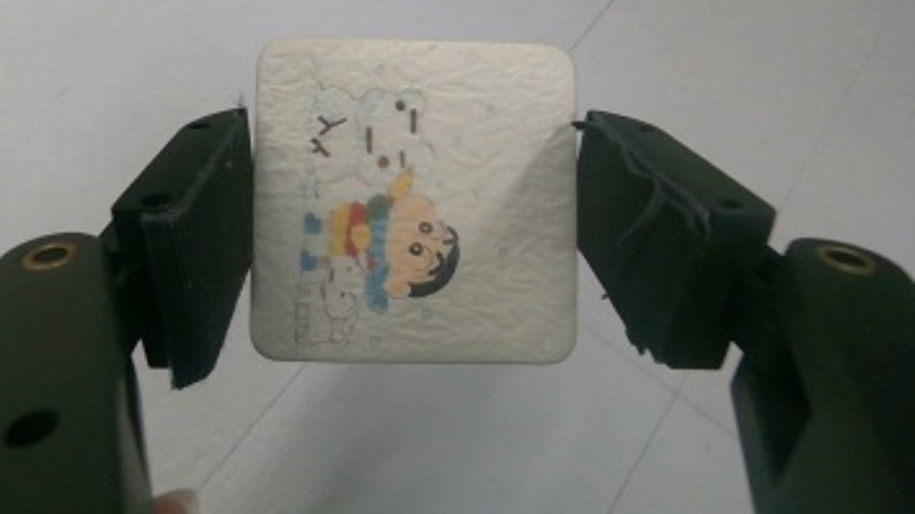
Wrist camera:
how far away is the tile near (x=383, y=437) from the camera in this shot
~6.3in.
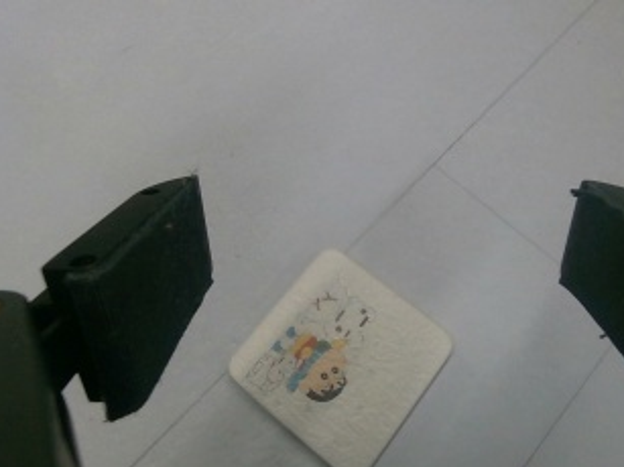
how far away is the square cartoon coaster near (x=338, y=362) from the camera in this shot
~5.8in.
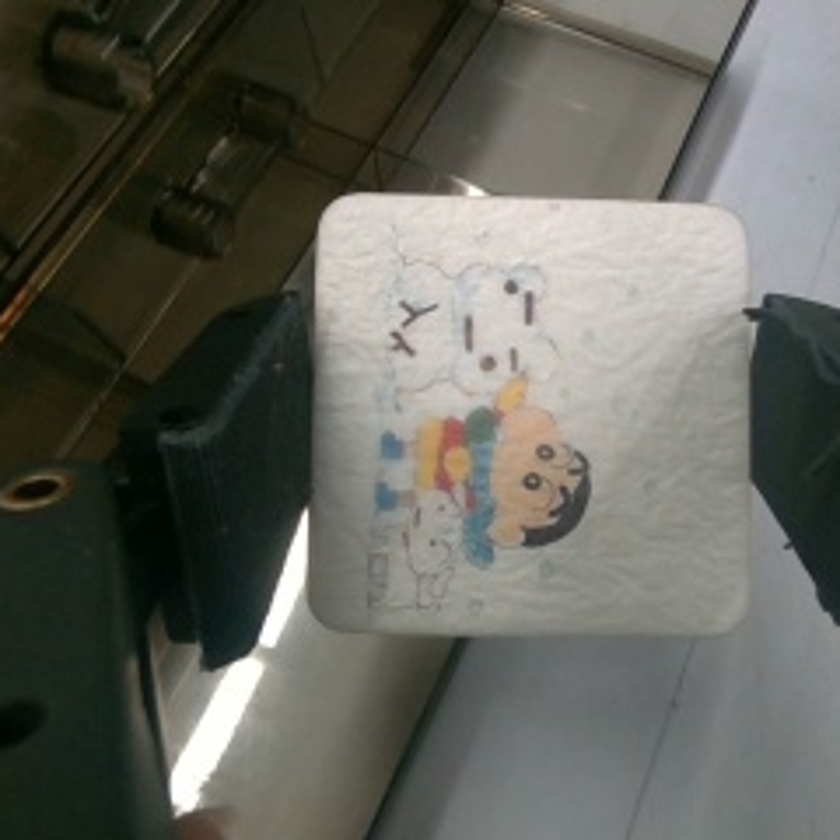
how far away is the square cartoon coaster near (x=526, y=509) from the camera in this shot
~4.1in.
